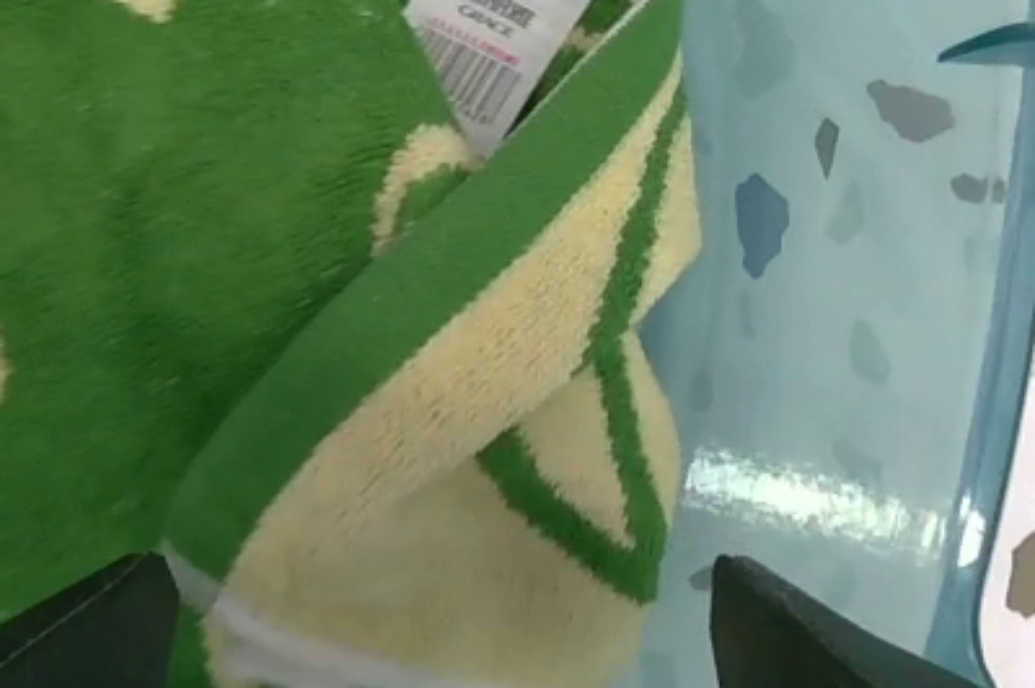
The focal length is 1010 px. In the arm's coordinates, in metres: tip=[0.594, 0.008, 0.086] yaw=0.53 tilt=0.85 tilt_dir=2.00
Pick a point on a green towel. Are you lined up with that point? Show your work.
Green towel: at (42, 128)
Going straight down, the gripper lands at: (426, 555)
Gap right in the picture ≈ -0.067 m
Gap up in the picture ≈ 0.074 m
Picture right, in the arm's axes = (cos(yaw), sin(yaw)) = (cos(0.53), sin(0.53)) = (0.863, 0.506)
Picture up, in the arm's axes = (-sin(yaw), cos(yaw)) = (-0.506, 0.863)
Move = gap right * picture right + gap up * picture up = -0.067 * (0.863, 0.506) + 0.074 * (-0.506, 0.863) = (-0.095, 0.030) m
Target = tip + move = (0.594, 0.008) + (-0.095, 0.030) = (0.499, 0.038) m
Distance to move = sqrt((-0.095)^2 + 0.030^2) = 0.100 m
Lined up (within 0.02 m)? 0.100 >= 0.02, so no
